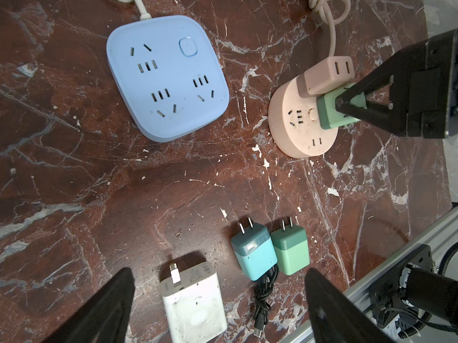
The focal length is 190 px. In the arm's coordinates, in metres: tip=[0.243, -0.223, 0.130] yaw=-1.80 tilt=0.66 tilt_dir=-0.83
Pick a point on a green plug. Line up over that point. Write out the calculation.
Green plug: pixel (289, 238)
Spot straight below the gripper: (173, 229)
Error right in the picture ≈ 0.135 m
Error up in the picture ≈ -0.018 m
Picture right, in the arm's axes = (cos(yaw), sin(yaw)) = (cos(-1.80), sin(-1.80)) = (-0.227, -0.974)
Picture up, in the arm's axes = (-sin(yaw), cos(yaw)) = (0.974, -0.227)
Move = error right × picture right + error up × picture up = 0.135 × (-0.227, -0.974) + (-0.018) × (0.974, -0.227) = (-0.048, -0.127) m
New position = tip + move = (0.243, -0.223) + (-0.048, -0.127) = (0.195, -0.350) m
Length of the move = √((-0.048)² + (-0.127)²) = 0.136 m
Lined up before the move (within 0.02 m)? 0.136 ≥ 0.02, so no
